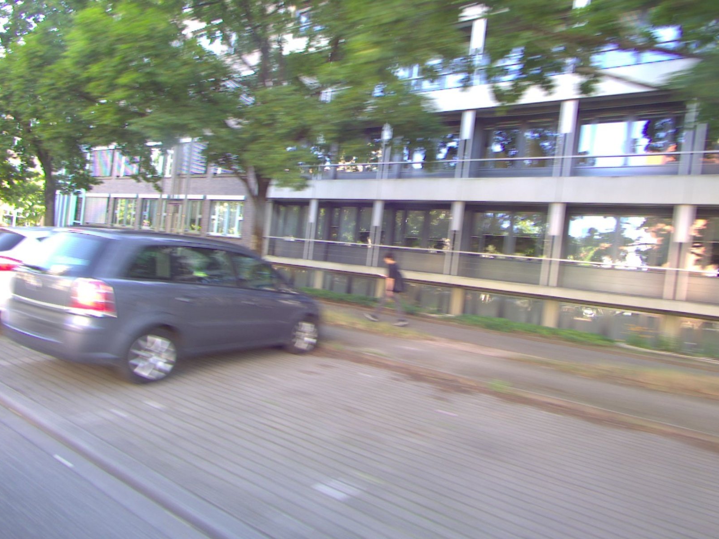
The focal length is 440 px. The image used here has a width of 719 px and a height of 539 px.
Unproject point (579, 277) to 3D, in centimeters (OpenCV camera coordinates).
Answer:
(812, 28, 1616)

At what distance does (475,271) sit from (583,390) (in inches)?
487

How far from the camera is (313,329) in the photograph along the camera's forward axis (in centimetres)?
732

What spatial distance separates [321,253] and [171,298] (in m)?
17.9

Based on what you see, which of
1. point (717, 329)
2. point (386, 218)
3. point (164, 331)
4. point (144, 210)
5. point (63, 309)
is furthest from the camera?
point (144, 210)

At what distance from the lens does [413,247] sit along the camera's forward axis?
22.8 meters

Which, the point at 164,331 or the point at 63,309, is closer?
the point at 63,309

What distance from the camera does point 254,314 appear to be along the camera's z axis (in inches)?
236

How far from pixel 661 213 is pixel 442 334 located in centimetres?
1008

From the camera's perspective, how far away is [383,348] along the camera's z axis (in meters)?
7.94

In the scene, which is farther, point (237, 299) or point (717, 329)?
point (717, 329)

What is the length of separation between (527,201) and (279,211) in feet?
45.1

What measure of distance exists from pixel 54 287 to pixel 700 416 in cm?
742

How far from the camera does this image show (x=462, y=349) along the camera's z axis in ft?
28.0

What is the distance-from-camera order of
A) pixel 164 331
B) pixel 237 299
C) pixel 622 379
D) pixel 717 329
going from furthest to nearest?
pixel 717 329
pixel 622 379
pixel 237 299
pixel 164 331

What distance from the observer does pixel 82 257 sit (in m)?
4.49

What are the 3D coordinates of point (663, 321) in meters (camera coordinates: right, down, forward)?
(10.16, 1.68, 14.49)

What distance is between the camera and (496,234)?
1807 centimetres

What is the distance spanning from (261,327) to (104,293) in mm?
2141

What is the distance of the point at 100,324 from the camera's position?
4327 mm

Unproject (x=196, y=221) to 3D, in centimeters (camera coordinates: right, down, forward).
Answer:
(-1034, -292, 2861)

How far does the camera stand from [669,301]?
532 inches

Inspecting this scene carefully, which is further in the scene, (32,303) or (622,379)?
(622,379)
